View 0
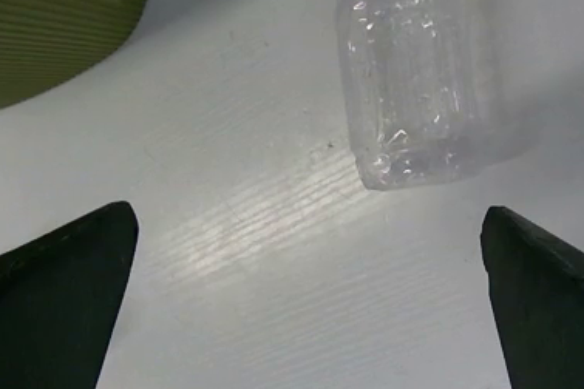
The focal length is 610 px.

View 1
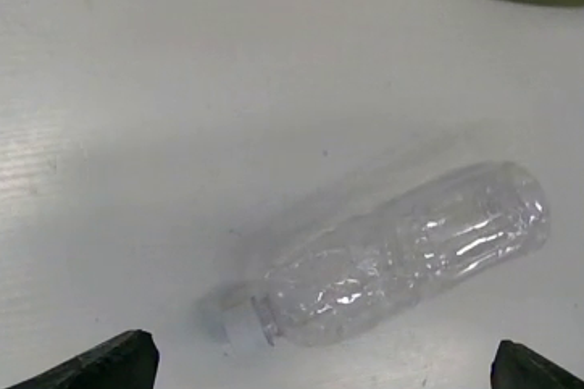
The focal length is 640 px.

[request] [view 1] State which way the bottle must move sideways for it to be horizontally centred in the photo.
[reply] left
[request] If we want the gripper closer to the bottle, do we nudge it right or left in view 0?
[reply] right
